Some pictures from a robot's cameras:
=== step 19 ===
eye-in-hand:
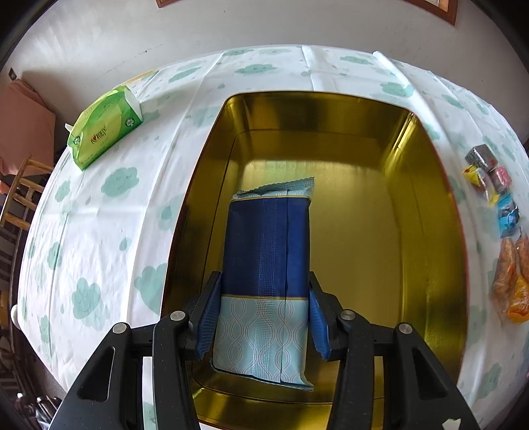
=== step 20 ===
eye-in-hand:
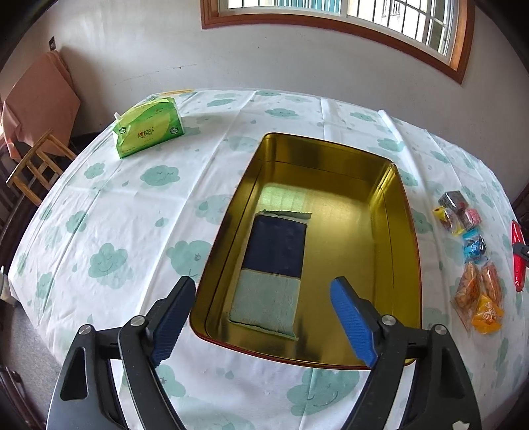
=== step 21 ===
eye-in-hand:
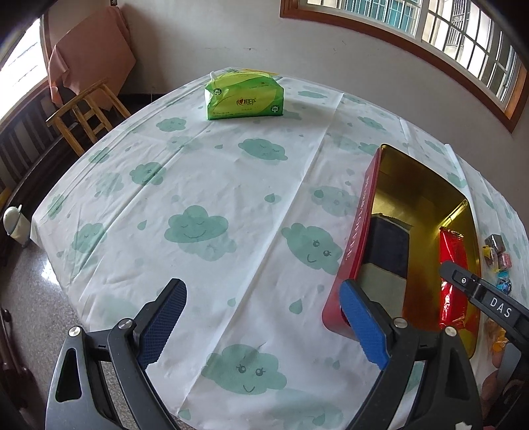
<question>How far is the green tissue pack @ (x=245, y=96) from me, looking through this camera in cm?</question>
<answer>28.8</answer>
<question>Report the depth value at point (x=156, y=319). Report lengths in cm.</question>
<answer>7.2</answer>
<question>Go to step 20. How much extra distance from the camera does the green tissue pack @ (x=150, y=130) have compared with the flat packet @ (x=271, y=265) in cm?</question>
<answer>11.3</answer>
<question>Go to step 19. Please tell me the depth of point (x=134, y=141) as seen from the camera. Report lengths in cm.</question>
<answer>22.7</answer>
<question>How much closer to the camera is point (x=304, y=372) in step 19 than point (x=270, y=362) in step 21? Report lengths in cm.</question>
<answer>2.8</answer>
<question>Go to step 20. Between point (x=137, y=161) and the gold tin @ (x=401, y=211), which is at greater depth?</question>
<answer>point (x=137, y=161)</answer>
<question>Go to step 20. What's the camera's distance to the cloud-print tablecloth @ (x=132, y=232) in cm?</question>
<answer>21.4</answer>
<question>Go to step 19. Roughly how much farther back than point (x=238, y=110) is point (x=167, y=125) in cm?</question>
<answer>6.8</answer>
